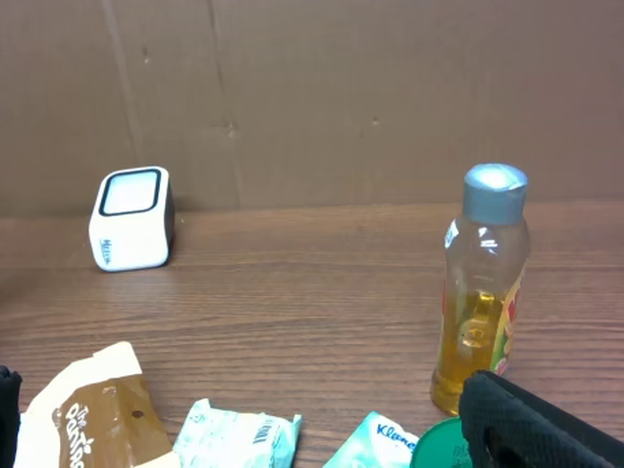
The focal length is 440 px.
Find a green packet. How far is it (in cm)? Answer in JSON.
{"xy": [231, 444], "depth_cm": 27.0}
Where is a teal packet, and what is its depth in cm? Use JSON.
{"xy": [373, 455], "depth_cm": 24.5}
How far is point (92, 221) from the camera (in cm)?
52.0
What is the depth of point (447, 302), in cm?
27.0
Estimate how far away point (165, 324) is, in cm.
42.4
